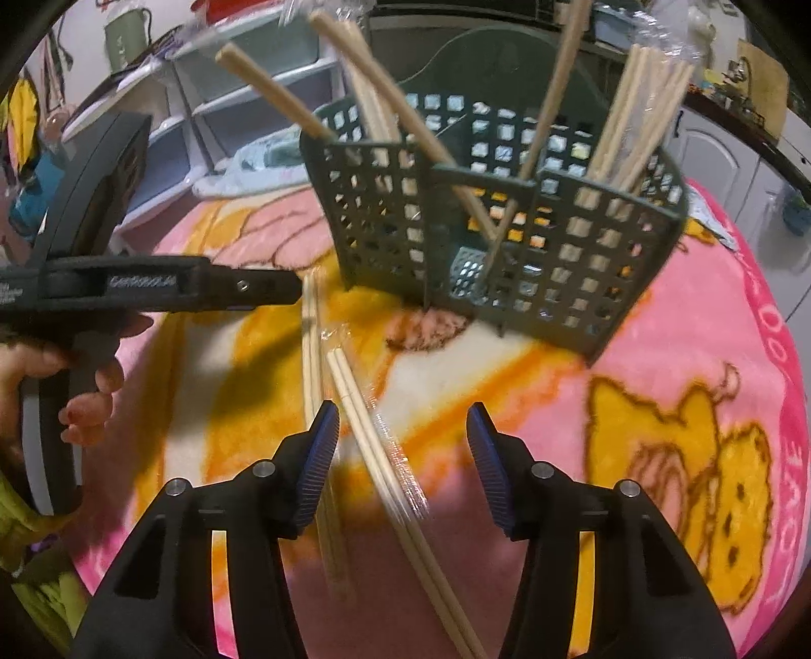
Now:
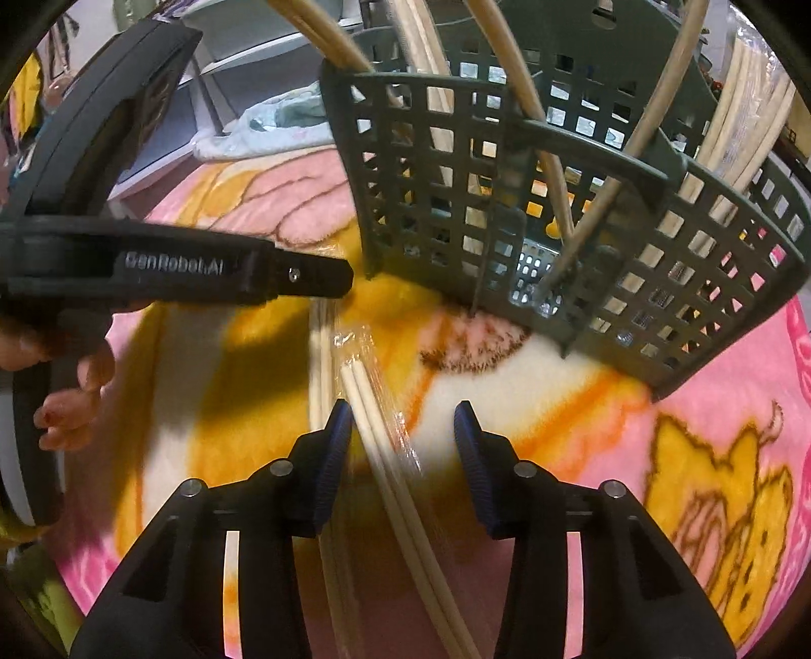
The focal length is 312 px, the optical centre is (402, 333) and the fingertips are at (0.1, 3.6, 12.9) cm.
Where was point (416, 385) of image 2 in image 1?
[382, 362]
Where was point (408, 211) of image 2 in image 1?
[370, 236]
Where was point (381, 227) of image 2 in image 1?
[352, 250]
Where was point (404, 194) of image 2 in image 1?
[364, 224]
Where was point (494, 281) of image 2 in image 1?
[438, 282]
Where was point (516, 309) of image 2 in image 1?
[456, 301]
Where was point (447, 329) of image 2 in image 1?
[406, 322]
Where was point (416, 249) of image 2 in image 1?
[379, 264]
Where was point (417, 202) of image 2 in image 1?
[375, 228]
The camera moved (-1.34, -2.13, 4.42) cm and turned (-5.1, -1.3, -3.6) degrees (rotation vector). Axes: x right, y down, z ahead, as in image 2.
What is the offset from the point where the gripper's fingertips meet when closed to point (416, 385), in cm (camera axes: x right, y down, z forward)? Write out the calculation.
In image 1: (382, 362)
Lens distortion: small
Without the rotation = (382, 362) rotated by (5.1, 1.3, 3.6) degrees = (388, 333)
Shift in y = 333 - 385 = -52 px
Pixels from centre = 333 - 333 = 0 px
Depth = (focal length * move down - pixels from centre * move ahead) / shift = (312 * (-2.13) - 0 * 4.42) / (-52) = (-664.56 - 0) / (-52) = -664.56 / (-52) = 12.8 cm
Right of the camera = (x - centre x) * depth / focal length = (416 - 402) * 12.8 / 312 = 0.6 cm
Down from the camera = (y - centre y) * depth / focal length = (385 - 333) * 12.8 / 312 = 2.1 cm
Offset = (right, down, depth) - fingertips = (0.6, 2.1, 12.8) - (0.1, 3.6, 12.9) = (0.5, -1.5, -0.1) cm
If I closed now, would that point be between the fingertips? maybe
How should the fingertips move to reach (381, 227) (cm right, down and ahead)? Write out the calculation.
In image 1: (352, 250)
Lens distortion: small
Without the rotation = (352, 250) rotated by (5.1, 1.3, 3.6) degrees = (364, 217)
Shift in x = 364 - 381 = -17 px
Pixels from centre = 364 - 402 = -38 px
Depth = (focal length * move right - pixels from centre * move ahead) / shift = (312 * (-1.34) - (-38) * 4.42) / (-17) = (-418.08 - (-167.96)) / (-17) = -250.12 / (-17) = 14.7 cm
Right of the camera ~ -1.0 cm
Down from the camera ~ -5.2 cm
Offset = (right, down, depth) - fingertips = (-1.0, -5.2, 14.7) - (0.1, 3.6, 12.9) = (-1.1, -8.8, 1.8) cm
If I closed now, would that point be between the fingertips? no
